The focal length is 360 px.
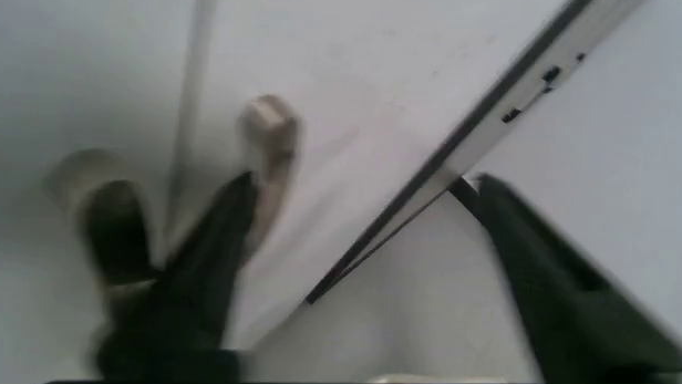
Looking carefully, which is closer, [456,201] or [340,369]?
[340,369]

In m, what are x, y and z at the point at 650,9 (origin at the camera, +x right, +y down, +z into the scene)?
(0.743, -0.439, 0.872)

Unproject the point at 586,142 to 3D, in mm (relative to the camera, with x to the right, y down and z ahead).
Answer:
(712, -145, 1049)

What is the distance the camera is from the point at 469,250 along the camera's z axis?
1.281 meters

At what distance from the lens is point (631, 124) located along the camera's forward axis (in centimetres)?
97.4

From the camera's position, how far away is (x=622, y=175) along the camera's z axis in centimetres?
102.9

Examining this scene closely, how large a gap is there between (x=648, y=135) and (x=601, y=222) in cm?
28.4

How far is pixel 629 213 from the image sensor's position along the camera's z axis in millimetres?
1051

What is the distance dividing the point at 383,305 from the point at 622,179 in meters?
0.777

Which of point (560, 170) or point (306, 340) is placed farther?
point (560, 170)

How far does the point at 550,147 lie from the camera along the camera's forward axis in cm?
110.9

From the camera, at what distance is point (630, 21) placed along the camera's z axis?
0.903m

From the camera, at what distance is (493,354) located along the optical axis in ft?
3.449

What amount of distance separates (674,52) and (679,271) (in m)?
0.594

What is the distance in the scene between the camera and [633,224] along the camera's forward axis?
105.5 centimetres

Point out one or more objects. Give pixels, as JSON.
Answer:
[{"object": "pale handle", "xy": [267, 125]}]

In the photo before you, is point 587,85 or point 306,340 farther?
point 587,85

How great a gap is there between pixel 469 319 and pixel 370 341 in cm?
38.1
